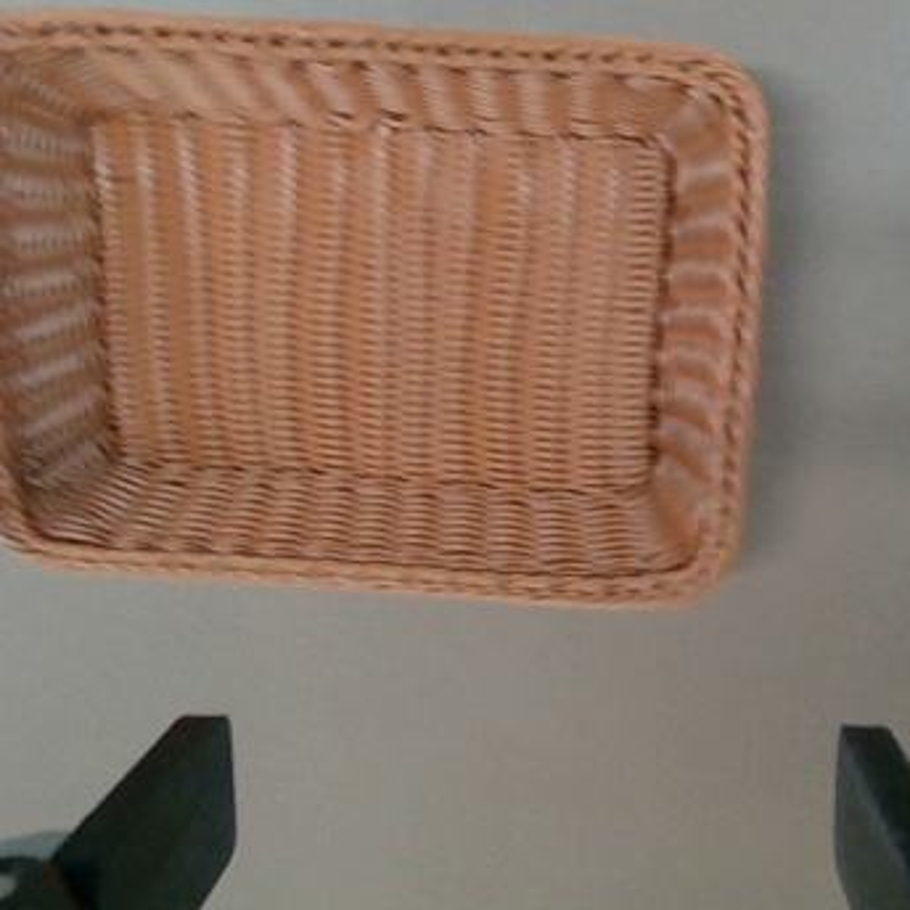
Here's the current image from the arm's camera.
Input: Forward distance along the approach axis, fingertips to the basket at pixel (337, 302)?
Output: Around 13.5 inches.
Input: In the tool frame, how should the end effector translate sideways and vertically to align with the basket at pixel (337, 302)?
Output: Left: 4.7 inches and up: 3.0 inches.
